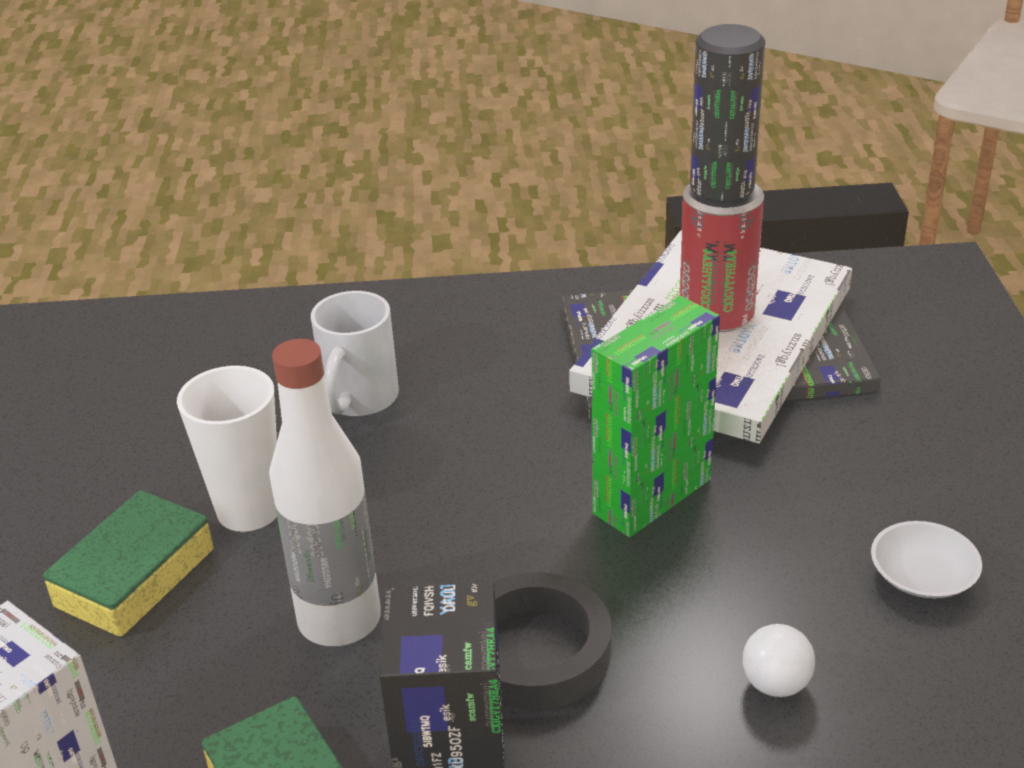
Query: What's the z-distance of the cup near 234,442 from the camera? Round it.
Result: 102 cm
Query: What's the z-distance of the mug near 356,354 from the camera? Round it.
Result: 115 cm
Query: What's the z-distance of the can near 726,112 from the camera? Round it.
Result: 109 cm
Query: What's the z-distance of the sponge near 129,562 from the camera? Round it.
Result: 101 cm
